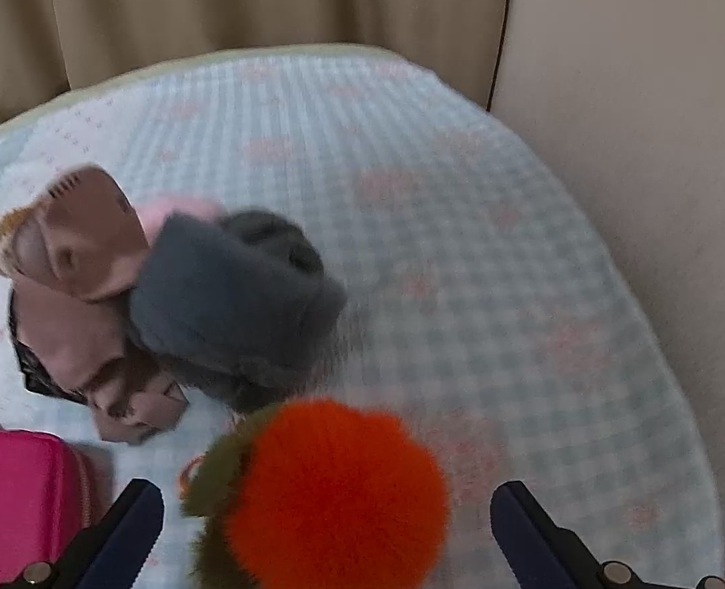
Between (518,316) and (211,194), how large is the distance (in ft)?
0.696

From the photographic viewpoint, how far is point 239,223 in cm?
15.1

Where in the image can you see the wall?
[691,150]

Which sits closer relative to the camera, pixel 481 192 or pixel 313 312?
pixel 313 312

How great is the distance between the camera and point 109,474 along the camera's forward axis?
0.141 meters

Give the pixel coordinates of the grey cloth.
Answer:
(237, 303)

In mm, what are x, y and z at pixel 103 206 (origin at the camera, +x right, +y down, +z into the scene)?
(-105, -41, 142)

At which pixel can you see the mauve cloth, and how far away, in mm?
[83,263], 133 mm

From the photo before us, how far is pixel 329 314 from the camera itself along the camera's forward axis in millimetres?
148

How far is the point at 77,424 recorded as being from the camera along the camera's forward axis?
6.12 inches

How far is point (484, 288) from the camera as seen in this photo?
0.700 ft

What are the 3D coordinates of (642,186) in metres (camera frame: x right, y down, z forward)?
(0.296, -0.127, 0.345)

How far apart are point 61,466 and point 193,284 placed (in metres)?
0.092

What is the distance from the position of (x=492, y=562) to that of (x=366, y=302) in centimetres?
13.4

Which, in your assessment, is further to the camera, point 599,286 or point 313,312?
point 599,286

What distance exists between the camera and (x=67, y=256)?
0.128 meters

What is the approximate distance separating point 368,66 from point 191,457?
46.7 centimetres

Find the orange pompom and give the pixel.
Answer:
(337, 509)

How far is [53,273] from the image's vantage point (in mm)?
124

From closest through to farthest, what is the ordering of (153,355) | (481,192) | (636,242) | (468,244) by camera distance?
(153,355), (468,244), (481,192), (636,242)

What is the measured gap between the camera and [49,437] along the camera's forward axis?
0.122 m
